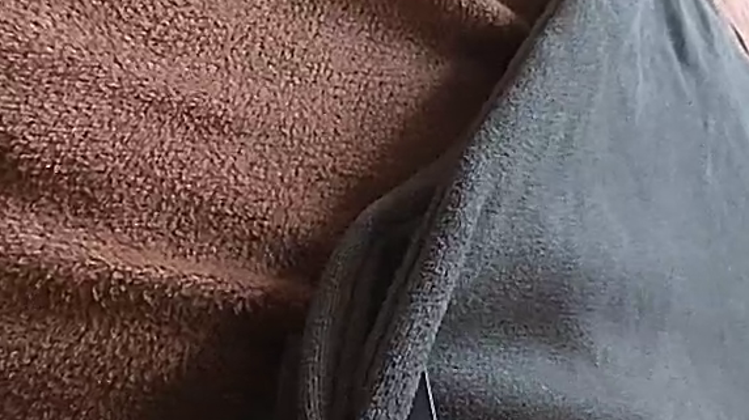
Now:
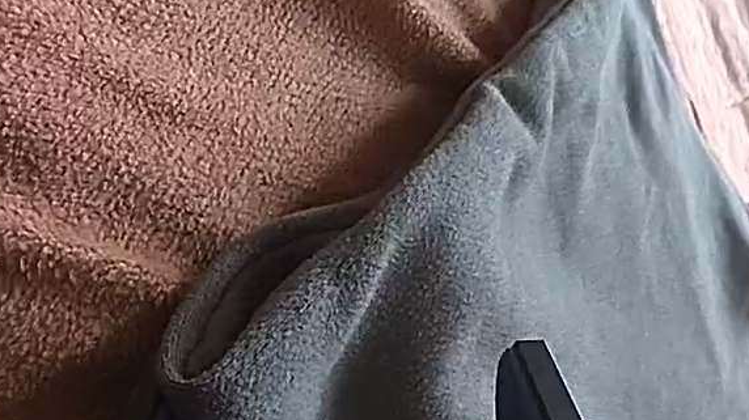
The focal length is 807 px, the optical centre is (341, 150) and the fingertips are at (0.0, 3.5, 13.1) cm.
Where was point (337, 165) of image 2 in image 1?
[389, 149]
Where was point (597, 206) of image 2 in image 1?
[659, 146]
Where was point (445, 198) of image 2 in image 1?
[510, 162]
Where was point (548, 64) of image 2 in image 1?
[591, 11]
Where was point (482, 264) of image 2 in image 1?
[558, 222]
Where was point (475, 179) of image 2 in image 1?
[537, 140]
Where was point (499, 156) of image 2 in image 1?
[554, 113]
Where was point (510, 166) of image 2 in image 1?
[567, 121]
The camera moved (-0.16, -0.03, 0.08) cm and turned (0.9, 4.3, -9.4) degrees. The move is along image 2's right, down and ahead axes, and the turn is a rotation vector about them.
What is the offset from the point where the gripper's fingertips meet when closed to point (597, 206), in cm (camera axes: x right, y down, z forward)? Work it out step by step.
In image 1: (659, 146)
Lens distortion: too large to triangulate
Depth ≈ 24.7 cm
Right of the camera ≈ 8.1 cm
Down from the camera ≈ 1.8 cm
From the fingertips = (right, down, depth) − fingertips = (8.1, 1.8, 24.7) − (0.0, 3.5, 13.1) = (8.1, -1.7, 11.6) cm
Would the fingertips close on that exact spot? no
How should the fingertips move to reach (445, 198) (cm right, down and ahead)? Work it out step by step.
In image 1: (510, 162)
Lens distortion: small
Without the rotation = (510, 162) rotated by (-0.9, -4.3, 9.4) degrees = (443, 197)
Disparity in x = 443 − 445 = -2 px, too small to triangulate
Depth ≈ 16.5 cm
Right of the camera = (x − centre x) × depth ÷ focal length = (445 − 341) × 16.5 ÷ 807 = 2.1 cm
Down from the camera = (y − centre y) × depth ÷ focal length = (198 − 150) × 16.5 ÷ 807 = 1.0 cm
From the fingertips = (right, down, depth) − fingertips = (2.1, 1.0, 16.5) − (0.0, 3.5, 13.1) = (2.1, -2.5, 3.4) cm
Would the fingertips close on that exact spot? no
